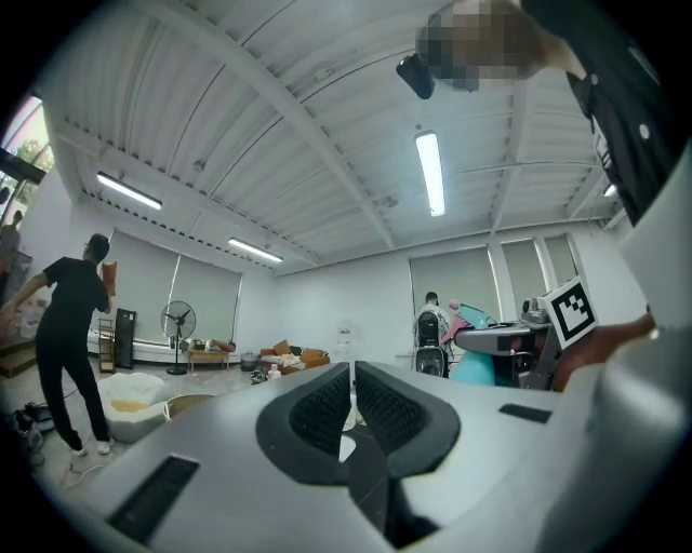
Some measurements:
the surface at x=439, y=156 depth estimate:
1.1 meters.
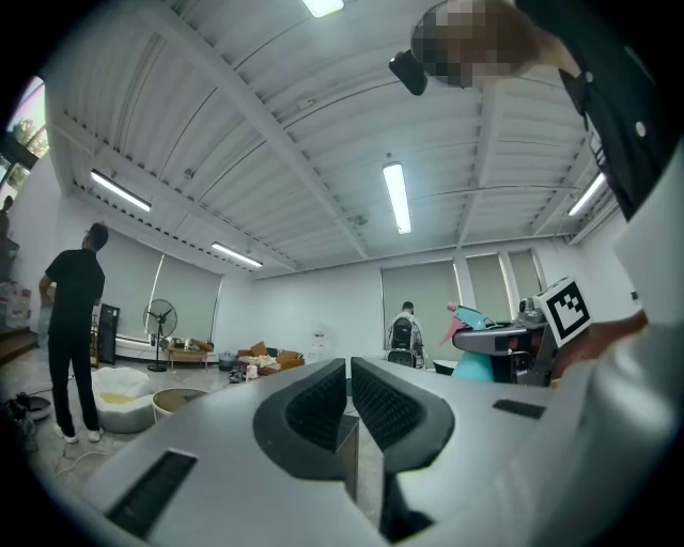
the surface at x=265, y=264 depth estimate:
4.3 meters.
